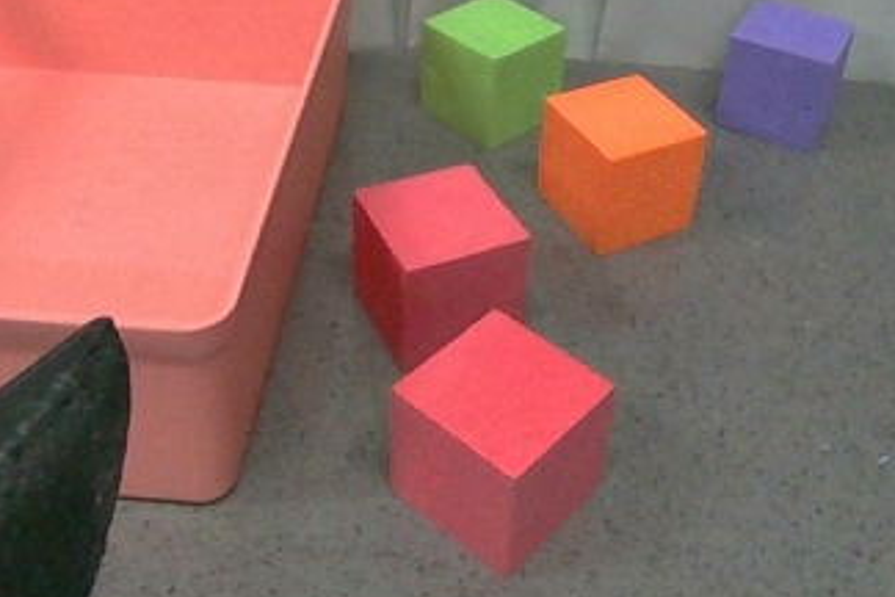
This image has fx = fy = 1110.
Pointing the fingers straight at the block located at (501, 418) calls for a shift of 2 mm left and 207 mm down.
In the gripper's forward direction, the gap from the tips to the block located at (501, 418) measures 214 mm.
